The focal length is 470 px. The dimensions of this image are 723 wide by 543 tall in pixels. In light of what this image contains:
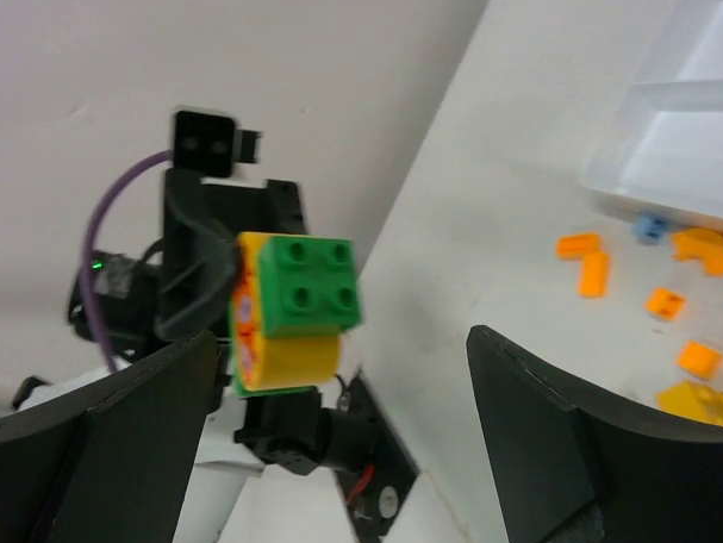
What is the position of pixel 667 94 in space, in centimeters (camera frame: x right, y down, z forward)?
(20.8, -12.0, 31.9)

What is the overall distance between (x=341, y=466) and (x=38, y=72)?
1.962 ft

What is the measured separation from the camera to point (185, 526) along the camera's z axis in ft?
2.887

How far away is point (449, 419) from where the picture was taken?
0.432 m

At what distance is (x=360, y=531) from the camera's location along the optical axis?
491mm

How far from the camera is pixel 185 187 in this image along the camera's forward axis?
0.267 metres

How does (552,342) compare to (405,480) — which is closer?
(552,342)

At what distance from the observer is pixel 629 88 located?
32.8cm

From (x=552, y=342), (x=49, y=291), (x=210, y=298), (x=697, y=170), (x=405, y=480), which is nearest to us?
(x=210, y=298)

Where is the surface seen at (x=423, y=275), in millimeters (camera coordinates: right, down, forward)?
(74, 5, 563)

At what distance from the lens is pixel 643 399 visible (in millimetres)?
281

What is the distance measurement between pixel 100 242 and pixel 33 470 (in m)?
0.683

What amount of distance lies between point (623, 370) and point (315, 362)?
0.223 metres

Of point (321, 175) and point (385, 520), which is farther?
point (321, 175)

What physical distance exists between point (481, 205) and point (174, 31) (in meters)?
0.459

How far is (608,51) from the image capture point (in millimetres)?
410

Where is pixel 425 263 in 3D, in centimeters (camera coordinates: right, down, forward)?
(7.7, -0.9, 56.6)

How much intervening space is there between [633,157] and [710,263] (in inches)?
4.34

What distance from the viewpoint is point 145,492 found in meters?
0.098

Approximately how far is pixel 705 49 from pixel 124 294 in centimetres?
43.0

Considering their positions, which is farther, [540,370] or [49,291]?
[49,291]

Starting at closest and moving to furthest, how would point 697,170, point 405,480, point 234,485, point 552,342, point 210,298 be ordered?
point 210,298
point 697,170
point 552,342
point 405,480
point 234,485

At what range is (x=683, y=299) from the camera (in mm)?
280
